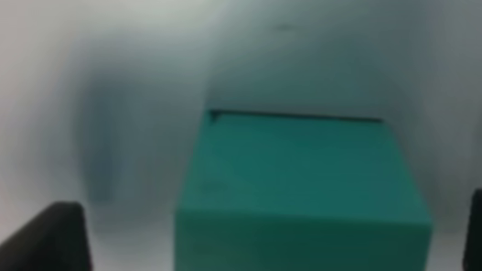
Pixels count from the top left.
In 3D, how far are the fingertips from the teal-green block at x=301, y=210? 26 mm
